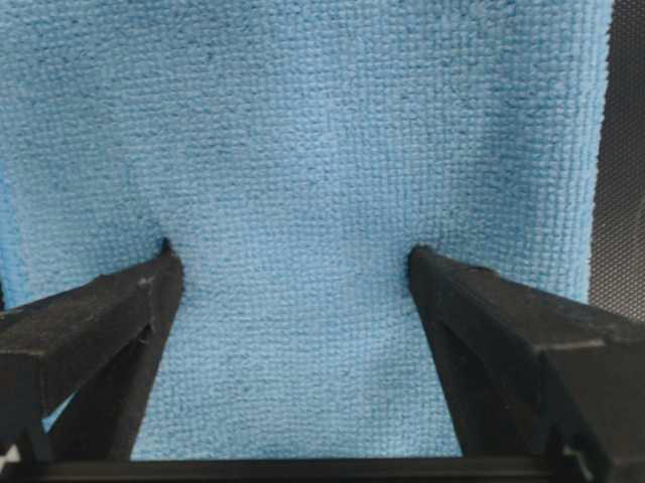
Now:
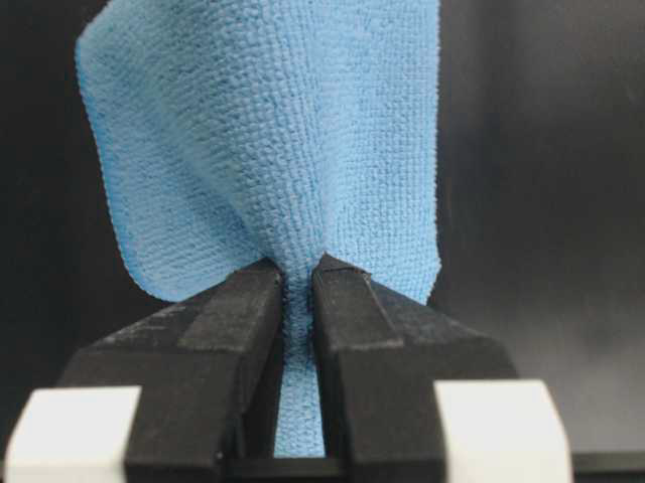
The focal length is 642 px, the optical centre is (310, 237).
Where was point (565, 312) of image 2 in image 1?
out of view
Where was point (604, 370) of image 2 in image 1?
out of view
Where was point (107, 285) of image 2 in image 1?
out of view
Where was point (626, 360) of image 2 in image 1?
out of view
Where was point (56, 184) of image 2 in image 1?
out of view
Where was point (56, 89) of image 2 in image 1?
out of view
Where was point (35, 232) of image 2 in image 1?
out of view
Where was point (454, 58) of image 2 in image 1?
out of view
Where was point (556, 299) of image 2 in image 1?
out of view
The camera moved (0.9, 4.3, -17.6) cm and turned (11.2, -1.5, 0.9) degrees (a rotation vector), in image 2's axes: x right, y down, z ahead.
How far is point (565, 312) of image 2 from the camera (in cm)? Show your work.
Same point in image 1: out of view, so can't triangulate
Depth ≈ 31.8 cm
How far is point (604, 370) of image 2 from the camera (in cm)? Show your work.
Same point in image 1: out of view, so can't triangulate
Depth ≈ 31.9 cm
